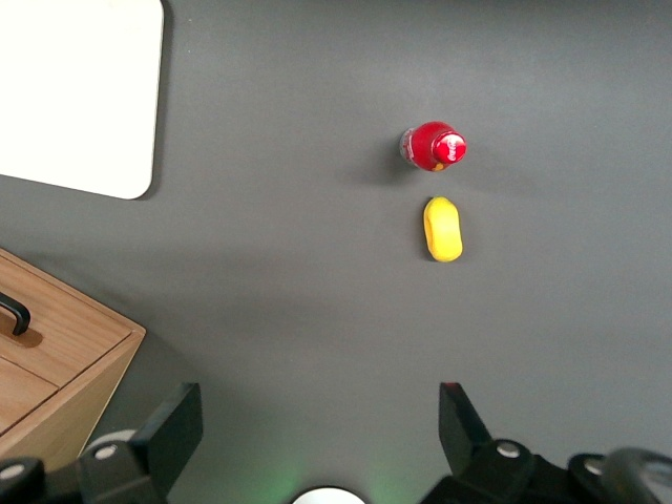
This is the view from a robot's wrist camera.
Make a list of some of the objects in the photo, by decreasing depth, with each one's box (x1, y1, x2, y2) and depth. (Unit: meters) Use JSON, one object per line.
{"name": "yellow mango", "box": [424, 196, 463, 262], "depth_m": 0.509}
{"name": "white rectangular board", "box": [0, 0, 163, 200], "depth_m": 0.507}
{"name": "wooden drawer cabinet", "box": [0, 249, 145, 469], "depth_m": 0.447}
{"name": "red bottle", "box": [400, 122, 467, 171], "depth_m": 0.370}

